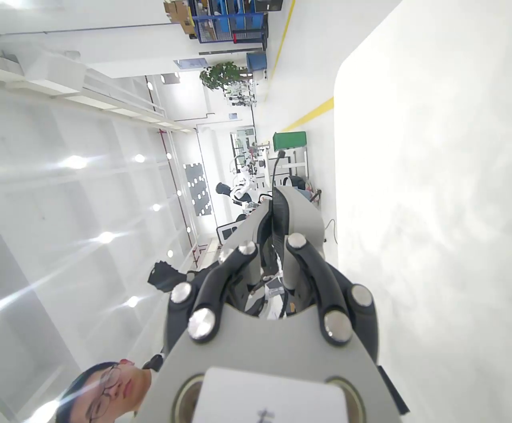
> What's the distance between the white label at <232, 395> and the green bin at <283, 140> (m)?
2.60 m
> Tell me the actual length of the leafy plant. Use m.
1.04 m
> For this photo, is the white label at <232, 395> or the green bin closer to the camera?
the white label
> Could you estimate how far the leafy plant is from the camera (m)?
4.65 m
